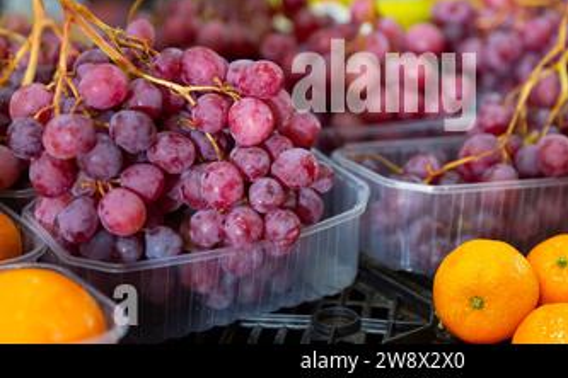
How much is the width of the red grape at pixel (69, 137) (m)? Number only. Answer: 0.021
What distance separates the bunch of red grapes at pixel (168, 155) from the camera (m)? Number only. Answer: 0.770
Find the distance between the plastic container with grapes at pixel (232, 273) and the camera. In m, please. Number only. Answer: 0.797
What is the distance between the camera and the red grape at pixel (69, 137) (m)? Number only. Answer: 0.756
